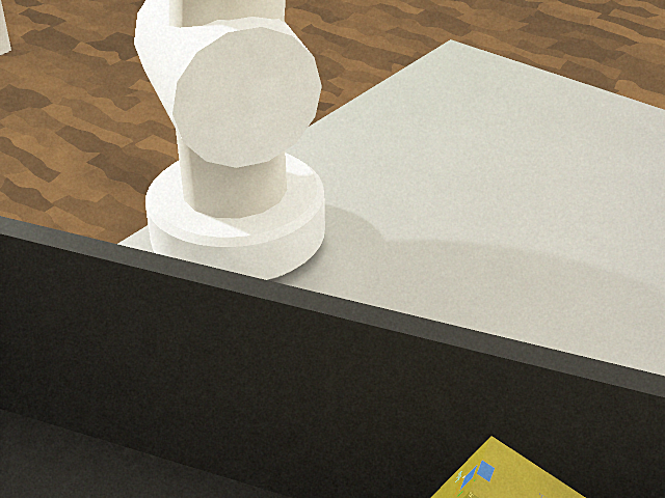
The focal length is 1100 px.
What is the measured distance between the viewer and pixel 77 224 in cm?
187.1

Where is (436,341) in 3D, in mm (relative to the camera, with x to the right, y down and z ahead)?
(40, 36, 423)

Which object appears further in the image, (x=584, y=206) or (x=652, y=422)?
(x=584, y=206)

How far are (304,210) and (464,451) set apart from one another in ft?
0.761

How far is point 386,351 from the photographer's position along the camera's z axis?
1.430 ft

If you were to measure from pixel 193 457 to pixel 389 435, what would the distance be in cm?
11.0

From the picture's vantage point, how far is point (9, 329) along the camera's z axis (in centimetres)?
52.1

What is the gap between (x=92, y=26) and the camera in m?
2.498

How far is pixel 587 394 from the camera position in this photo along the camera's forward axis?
0.409 m

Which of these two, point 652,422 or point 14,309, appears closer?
point 652,422

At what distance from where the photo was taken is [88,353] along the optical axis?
1.669 ft

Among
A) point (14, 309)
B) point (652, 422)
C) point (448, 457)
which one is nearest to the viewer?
point (652, 422)

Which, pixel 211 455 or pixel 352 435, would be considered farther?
pixel 211 455

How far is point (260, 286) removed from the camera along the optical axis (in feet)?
1.481

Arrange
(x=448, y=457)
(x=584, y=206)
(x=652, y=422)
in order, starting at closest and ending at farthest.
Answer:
(x=652, y=422), (x=448, y=457), (x=584, y=206)

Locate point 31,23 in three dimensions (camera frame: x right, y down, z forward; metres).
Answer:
(-0.686, -0.515, 2.517)

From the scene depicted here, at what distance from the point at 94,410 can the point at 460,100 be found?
403 mm

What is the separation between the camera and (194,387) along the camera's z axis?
0.494 meters

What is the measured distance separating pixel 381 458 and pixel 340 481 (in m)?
0.030

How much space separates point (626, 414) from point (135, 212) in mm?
1561

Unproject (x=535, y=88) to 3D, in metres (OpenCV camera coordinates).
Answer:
(0.153, -0.121, 0.833)

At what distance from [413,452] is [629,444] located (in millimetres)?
92

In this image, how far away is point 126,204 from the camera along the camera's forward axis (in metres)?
1.917
